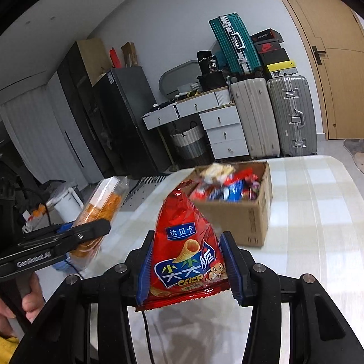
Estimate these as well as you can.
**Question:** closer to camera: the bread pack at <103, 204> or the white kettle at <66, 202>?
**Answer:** The bread pack

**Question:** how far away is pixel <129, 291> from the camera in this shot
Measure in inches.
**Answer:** Approximately 2.4in

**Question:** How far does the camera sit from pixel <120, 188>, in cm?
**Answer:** Approximately 20.6cm

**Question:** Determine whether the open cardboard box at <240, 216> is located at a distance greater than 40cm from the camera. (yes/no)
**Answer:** No

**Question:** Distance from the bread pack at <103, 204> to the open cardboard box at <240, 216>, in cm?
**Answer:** Approximately 21.2cm

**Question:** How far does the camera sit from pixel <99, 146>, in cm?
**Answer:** Approximately 267.5cm

